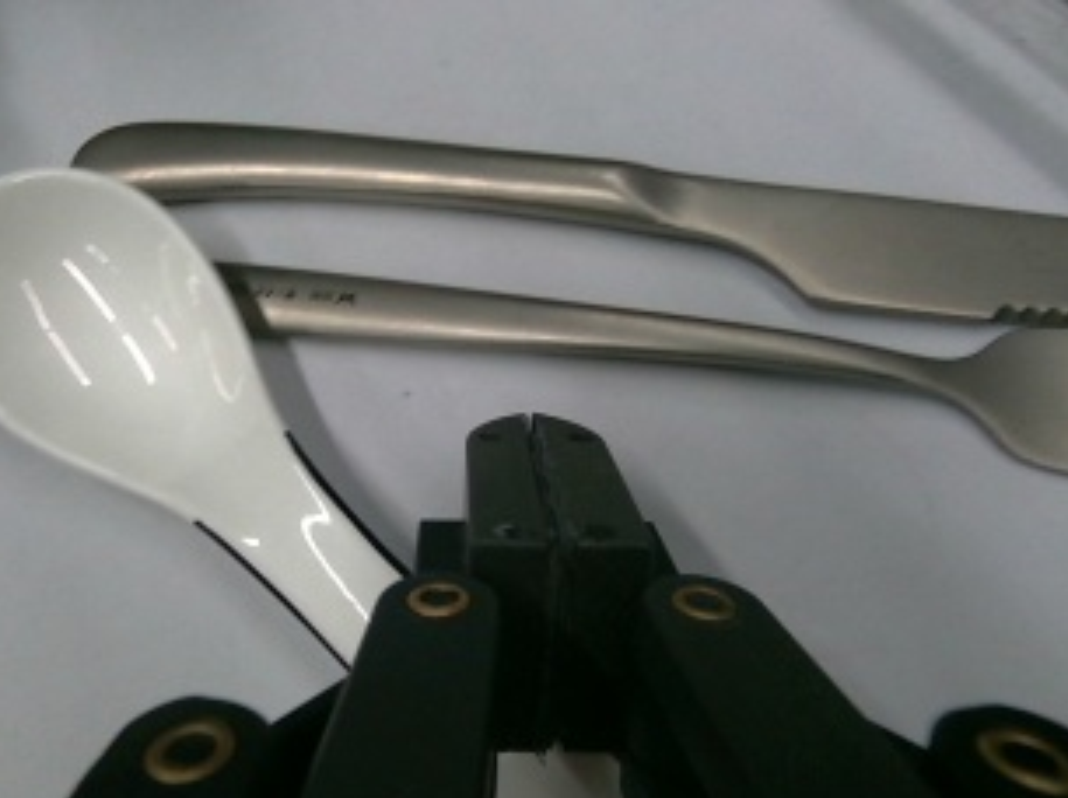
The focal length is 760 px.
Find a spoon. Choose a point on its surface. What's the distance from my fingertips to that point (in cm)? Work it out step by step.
Where the fingertips would meet: at (511, 464), depth ≈ 11.2 cm
Spoon: at (89, 330), depth ≈ 11.9 cm
Ahead = object depth − fingertip depth = 11.9 − 11.2 = 0.7 cm
Right of the fingertips ≈ -6.5 cm
Down from the fingertips ≈ -2.0 cm
Straight-line distance = √(ahead² + right² + down²) = √(0.7² + (-6.5)² + (-2.0)²) = 6.8 cm
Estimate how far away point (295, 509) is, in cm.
11.5
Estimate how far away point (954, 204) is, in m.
0.119
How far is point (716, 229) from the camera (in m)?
0.122
